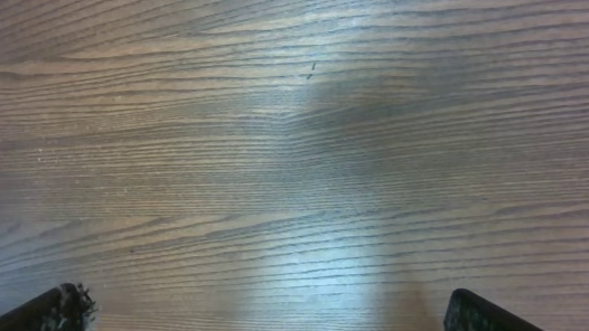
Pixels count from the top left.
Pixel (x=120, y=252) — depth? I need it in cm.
37.1 centimetres
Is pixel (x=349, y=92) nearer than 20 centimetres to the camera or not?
no
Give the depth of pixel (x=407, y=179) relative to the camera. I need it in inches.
12.0 inches
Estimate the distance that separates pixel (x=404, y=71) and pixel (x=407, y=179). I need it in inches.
3.4 inches
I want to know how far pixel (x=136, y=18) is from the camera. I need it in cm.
29.5 centimetres
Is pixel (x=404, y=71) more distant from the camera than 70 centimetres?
no
